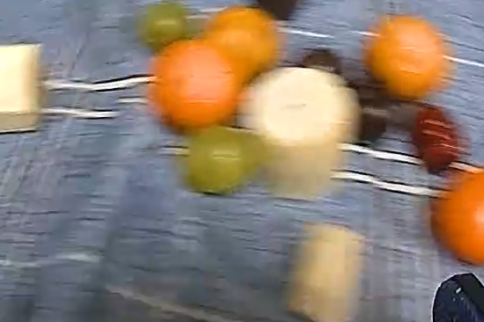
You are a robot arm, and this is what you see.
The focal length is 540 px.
Based on the image, is the small round orange citrus fruit near (196,90) less than 10 millimeters across? True or false?
False
To put the small round orange citrus fruit near (196,90) at the green fruit near (161,26), which way in the frame must it move? Answer with up or down.
Up
